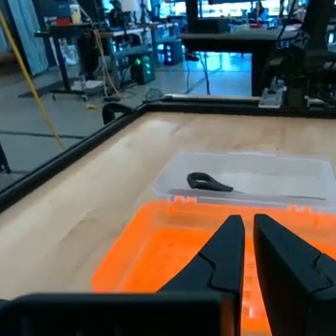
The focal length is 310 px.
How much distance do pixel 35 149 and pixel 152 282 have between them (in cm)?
286.5

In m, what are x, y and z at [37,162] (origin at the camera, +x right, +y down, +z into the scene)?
(-1.016, -0.045, 2.643)

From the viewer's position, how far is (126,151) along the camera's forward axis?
583 mm

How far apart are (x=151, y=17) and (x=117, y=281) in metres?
4.899

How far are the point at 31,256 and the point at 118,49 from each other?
4.417 metres

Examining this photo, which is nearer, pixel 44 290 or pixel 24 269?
pixel 44 290

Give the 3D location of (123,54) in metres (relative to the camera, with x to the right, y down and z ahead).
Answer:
(-0.575, -1.524, 4.319)

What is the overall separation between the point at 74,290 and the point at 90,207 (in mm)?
140

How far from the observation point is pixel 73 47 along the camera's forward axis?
437.4 centimetres

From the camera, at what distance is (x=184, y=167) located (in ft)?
1.588

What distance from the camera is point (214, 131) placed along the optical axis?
637 mm

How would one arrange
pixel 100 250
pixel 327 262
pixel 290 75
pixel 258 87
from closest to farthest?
1. pixel 327 262
2. pixel 100 250
3. pixel 290 75
4. pixel 258 87

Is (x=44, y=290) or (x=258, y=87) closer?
(x=44, y=290)

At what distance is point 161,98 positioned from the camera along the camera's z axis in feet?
2.723

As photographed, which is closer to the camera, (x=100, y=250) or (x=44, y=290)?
(x=44, y=290)

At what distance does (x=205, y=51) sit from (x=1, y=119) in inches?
126.16

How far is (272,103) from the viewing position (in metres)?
0.715

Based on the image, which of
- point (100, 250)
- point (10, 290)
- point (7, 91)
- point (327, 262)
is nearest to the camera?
point (327, 262)

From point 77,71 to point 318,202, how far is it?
4666mm

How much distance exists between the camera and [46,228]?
1.282 feet

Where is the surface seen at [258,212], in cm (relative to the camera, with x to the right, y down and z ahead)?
(9.7, 4.8, 32.1)

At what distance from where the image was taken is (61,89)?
4509 millimetres

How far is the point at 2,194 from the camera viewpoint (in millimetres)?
451
